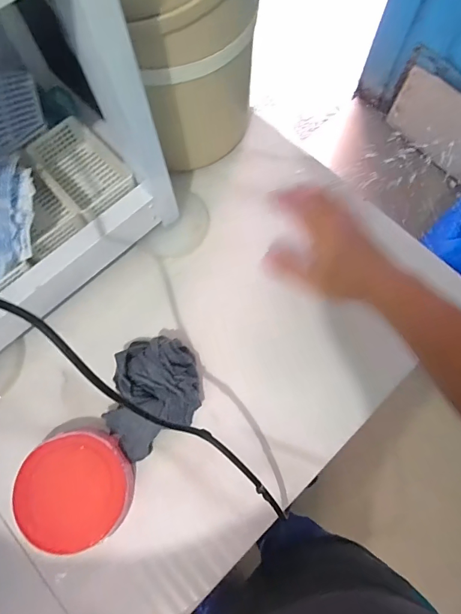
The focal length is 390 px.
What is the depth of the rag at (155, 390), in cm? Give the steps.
Opposite edges: (141, 338), (141, 460)
Physical size ~ 13.9 cm
Size in pixels = 460 - 338 = 122 px
Depth = focal length * physical size / size in pixels = 390 * 13.9 / 122 = 44.4 cm
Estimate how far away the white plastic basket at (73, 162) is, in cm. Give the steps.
Opposite edges: (47, 131), (111, 206)
Physical size ~ 12.0 cm
Size in pixels = sqrt((111 - 47)**2 + (206 - 131)**2) = 99 px
Depth = focal length * physical size / size in pixels = 390 * 12.0 / 99 = 47.3 cm
